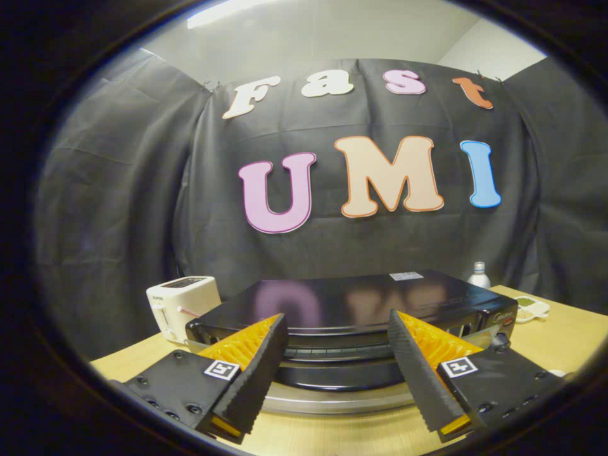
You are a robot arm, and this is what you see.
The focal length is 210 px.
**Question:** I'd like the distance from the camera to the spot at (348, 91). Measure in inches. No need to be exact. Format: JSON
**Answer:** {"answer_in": 27}

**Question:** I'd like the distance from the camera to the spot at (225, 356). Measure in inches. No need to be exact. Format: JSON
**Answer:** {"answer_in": 3}

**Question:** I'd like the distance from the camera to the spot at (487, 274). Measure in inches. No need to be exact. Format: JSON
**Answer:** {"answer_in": 20}

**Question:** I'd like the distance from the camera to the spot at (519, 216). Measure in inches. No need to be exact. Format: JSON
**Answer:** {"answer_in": 19}

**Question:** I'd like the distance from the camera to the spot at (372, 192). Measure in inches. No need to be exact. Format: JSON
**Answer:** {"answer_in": 25}

